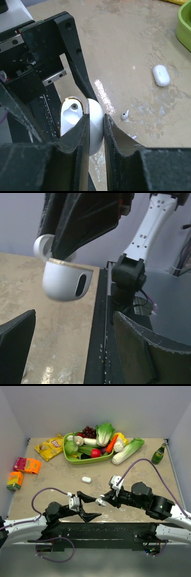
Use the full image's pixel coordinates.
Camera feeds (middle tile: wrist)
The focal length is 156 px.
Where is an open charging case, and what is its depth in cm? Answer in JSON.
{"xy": [63, 282], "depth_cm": 10.9}
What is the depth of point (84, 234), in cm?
14.2
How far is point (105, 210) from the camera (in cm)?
14.3
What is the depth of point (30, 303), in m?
0.47
